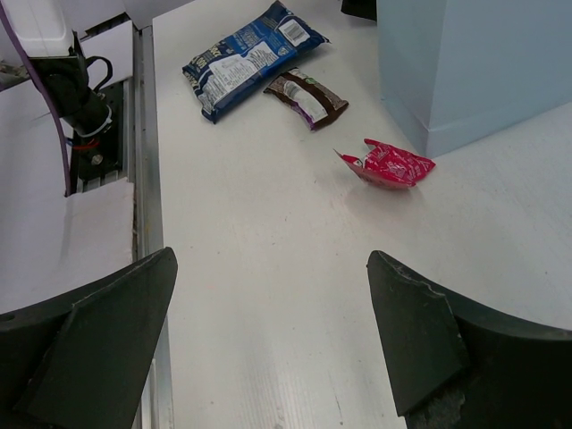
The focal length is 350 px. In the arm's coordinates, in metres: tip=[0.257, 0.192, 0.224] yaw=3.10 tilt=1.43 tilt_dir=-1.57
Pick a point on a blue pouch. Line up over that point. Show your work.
Blue pouch: at (229, 71)
Spot straight below the gripper: (330, 349)
Gap right in the image ~ -0.119 m
Gap up in the image ~ 0.373 m
Image right, in the arm's axes = (cos(yaw), sin(yaw)) = (cos(3.10), sin(3.10)) = (-0.999, 0.042)
Image up, in the arm's axes = (-sin(yaw), cos(yaw)) = (-0.042, -0.999)
Move = gap right * image right + gap up * image up = -0.119 * (-0.999, 0.042) + 0.373 * (-0.042, -0.999) = (0.103, -0.378) m
Goal = tip + move = (0.257, 0.192) + (0.103, -0.378) = (0.360, -0.186) m
Length of the move = sqrt(0.103**2 + (-0.378)**2) = 0.392 m
Already lined up (within 0.02 m)? 0.392 >= 0.02, so no
